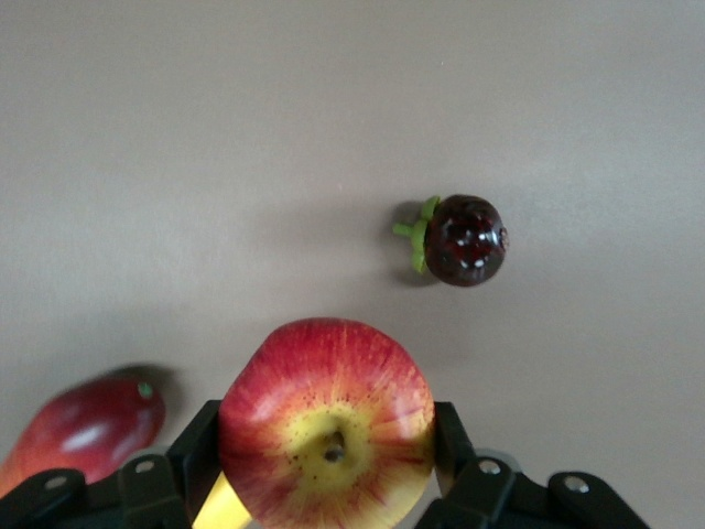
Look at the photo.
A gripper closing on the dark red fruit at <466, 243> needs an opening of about 5.2 cm.
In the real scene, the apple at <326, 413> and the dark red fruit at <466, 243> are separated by 17.2 cm, point to point.
